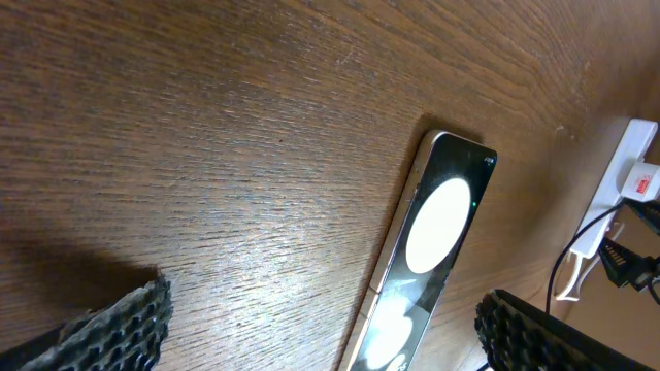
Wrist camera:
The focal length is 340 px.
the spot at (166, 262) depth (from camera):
3.7in.
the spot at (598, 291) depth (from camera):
30.2in.
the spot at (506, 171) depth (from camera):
9.3in.
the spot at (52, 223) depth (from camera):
2.9in.
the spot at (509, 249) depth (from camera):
12.0in.
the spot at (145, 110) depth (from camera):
3.1in.
